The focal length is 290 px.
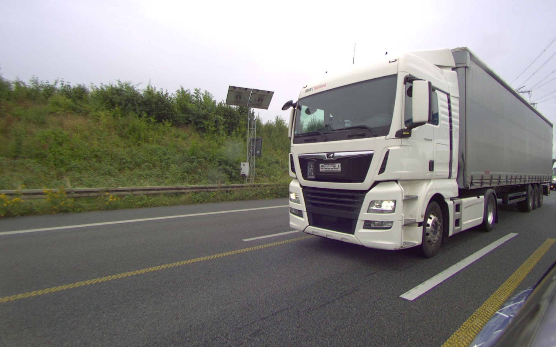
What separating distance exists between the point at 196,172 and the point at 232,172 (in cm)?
229

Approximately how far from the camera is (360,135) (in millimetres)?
4705

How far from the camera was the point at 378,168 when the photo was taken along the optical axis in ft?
14.7

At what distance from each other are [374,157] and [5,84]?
69.7 ft

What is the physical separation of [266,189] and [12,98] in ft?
50.9

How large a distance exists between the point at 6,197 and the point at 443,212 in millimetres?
11329

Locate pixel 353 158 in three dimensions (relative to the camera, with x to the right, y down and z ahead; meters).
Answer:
(1.31, -0.19, 4.76)

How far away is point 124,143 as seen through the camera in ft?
57.8

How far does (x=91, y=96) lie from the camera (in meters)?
19.6

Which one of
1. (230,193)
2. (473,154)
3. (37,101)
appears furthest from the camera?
(37,101)

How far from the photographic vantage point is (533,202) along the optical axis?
1118 cm

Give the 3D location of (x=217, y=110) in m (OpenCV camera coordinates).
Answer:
(-4.82, -4.85, 24.36)

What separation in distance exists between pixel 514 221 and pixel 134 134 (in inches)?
752

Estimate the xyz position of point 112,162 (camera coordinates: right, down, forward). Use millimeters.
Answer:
(-8636, -391, 15313)

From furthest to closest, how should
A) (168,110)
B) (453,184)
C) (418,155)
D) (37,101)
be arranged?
(168,110) → (37,101) → (453,184) → (418,155)

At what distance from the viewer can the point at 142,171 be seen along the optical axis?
15.0 metres

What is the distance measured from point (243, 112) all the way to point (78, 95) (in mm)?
12886

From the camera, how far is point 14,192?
9041 mm

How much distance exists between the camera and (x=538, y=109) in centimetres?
1125

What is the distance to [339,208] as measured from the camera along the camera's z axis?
4.96m

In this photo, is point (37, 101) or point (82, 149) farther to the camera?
point (37, 101)

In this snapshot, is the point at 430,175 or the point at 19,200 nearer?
the point at 430,175

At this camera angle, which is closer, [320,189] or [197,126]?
[320,189]
